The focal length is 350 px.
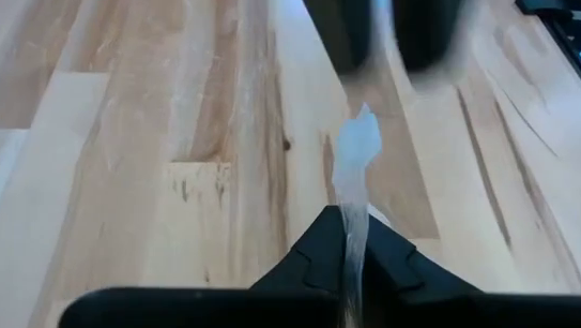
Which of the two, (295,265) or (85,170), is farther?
(85,170)

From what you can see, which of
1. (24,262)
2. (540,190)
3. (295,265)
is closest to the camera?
(295,265)

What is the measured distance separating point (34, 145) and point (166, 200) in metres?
0.095

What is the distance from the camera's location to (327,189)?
0.228 meters

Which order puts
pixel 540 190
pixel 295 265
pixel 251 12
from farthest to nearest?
pixel 251 12
pixel 540 190
pixel 295 265

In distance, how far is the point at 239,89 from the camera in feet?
0.867

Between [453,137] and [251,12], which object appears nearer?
[453,137]

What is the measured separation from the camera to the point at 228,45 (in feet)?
0.944

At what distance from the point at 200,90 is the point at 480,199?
0.708 ft

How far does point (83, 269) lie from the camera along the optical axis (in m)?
0.189

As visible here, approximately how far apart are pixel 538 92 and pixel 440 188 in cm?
15.2

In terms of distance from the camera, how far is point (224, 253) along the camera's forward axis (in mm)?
201

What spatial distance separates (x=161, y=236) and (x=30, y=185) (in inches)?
3.39

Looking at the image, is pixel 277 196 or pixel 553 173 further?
pixel 553 173

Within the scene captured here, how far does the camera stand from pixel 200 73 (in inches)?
10.58

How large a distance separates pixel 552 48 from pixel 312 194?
299 mm

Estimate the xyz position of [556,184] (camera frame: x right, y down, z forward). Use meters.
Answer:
(0.196, 0.015, 0.247)

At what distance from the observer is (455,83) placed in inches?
11.52

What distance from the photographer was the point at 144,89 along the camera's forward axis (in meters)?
0.255

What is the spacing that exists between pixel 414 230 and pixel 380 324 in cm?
16.7

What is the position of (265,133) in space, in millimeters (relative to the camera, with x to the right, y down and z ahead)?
(-17, -22, 246)

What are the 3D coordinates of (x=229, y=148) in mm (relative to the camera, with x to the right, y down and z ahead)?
(-41, -11, 237)

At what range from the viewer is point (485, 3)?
0.359 m
